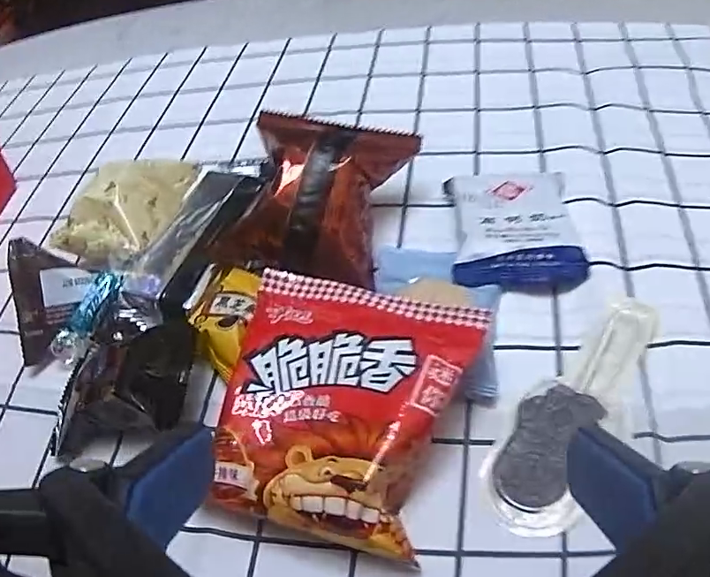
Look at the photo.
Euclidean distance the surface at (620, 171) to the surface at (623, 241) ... 5.7 centimeters
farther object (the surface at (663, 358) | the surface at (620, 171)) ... The surface at (620, 171)
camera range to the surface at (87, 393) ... 26.7 centimeters
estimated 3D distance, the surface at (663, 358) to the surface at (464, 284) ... 9.8 centimeters
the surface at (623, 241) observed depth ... 31.7 centimeters
